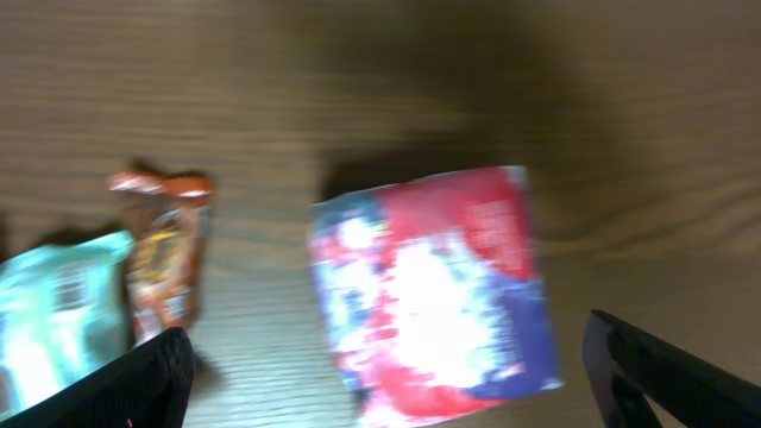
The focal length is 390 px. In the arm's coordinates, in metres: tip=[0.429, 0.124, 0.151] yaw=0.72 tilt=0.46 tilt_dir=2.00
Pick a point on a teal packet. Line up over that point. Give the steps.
Teal packet: pixel (64, 320)
Where the gripper would land: (343, 269)
Error right in the image ≈ -0.142 m
Error up in the image ≈ -0.018 m
Image right, in the arm's axes = (cos(yaw), sin(yaw)) = (cos(0.72), sin(0.72)) = (0.752, 0.659)
Image up, in the arm's axes = (-sin(yaw), cos(yaw)) = (-0.659, 0.752)
Move = error right × image right + error up × image up = -0.142 × (0.752, 0.659) + (-0.018) × (-0.659, 0.752) = (-0.095, -0.107) m
New position = tip + move = (0.429, 0.124) + (-0.095, -0.107) = (0.334, 0.017) m
Length of the move = √((-0.095)² + (-0.107)²) = 0.143 m
Lined up to begin with (within 0.02 m)? 0.143 ≥ 0.02, so no
